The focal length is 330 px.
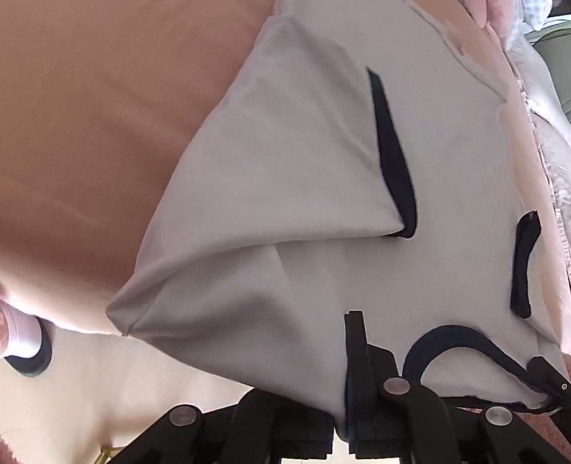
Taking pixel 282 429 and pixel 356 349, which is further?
pixel 356 349

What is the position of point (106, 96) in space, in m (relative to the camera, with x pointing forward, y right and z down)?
(0.117, -0.077, -0.056)

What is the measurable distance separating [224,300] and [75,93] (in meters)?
0.11

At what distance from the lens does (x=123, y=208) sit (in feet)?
0.37

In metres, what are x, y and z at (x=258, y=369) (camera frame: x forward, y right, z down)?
(0.078, -0.008, 0.034)

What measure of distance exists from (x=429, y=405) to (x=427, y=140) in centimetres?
20.7

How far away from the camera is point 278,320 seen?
84mm

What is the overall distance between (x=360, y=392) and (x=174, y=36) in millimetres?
172

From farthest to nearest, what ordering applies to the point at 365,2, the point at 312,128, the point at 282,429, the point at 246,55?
the point at 365,2 → the point at 246,55 → the point at 312,128 → the point at 282,429

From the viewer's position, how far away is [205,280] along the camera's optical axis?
0.277ft

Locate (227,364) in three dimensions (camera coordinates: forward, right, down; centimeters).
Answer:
(7.8, -1.5, 3.3)

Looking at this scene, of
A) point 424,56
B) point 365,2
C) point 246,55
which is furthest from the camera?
point 424,56

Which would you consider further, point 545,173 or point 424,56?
point 545,173

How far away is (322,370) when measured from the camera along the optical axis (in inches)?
3.15

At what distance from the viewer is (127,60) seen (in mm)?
125

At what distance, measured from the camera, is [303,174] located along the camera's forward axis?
125mm

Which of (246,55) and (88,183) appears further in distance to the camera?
(246,55)

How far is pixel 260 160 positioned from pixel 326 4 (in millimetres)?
176

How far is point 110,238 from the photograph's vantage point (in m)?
0.11

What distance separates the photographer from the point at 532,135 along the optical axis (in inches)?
24.41

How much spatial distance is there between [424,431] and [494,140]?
37.5 centimetres

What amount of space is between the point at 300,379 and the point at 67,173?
10.7cm

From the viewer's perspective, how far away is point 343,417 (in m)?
0.07
